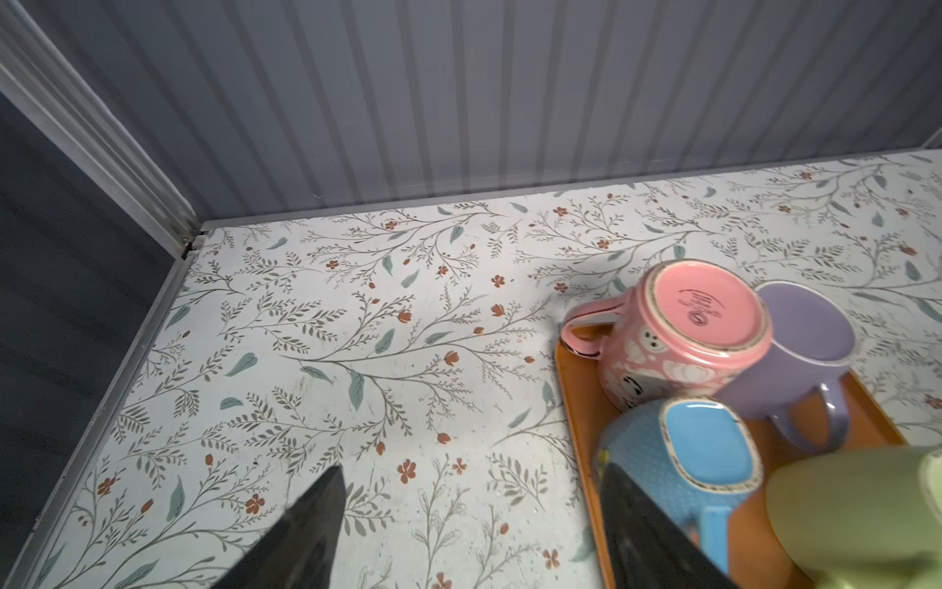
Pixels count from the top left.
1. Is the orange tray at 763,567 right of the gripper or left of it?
right
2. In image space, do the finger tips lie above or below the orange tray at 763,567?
above
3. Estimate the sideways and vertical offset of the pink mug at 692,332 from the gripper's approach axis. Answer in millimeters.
147 mm right, 30 mm down
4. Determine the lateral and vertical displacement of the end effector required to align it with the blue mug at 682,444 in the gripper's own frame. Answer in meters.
0.123 m right, 0.070 m down
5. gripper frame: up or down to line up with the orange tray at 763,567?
down
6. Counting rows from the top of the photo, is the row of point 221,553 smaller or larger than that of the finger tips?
larger
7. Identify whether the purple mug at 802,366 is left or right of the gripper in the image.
right
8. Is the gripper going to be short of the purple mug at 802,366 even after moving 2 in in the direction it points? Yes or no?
yes
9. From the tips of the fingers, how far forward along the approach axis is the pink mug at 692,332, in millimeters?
120 mm
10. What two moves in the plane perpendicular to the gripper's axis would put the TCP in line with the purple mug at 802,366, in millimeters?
240 mm right, 61 mm down
